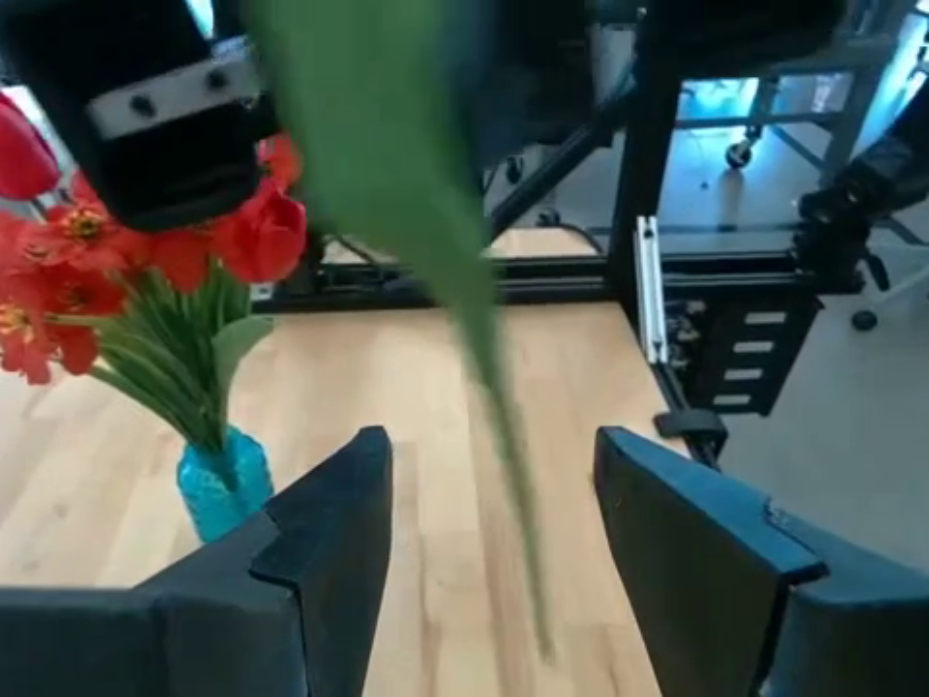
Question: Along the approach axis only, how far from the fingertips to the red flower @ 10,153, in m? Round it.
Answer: Looks like 0.18 meters.

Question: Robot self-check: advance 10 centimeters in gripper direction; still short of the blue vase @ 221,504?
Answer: Yes

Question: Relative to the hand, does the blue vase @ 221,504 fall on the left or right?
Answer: Looks like left.

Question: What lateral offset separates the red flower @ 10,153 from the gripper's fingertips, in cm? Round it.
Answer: 19 centimeters to the left to line up with the red flower @ 10,153.

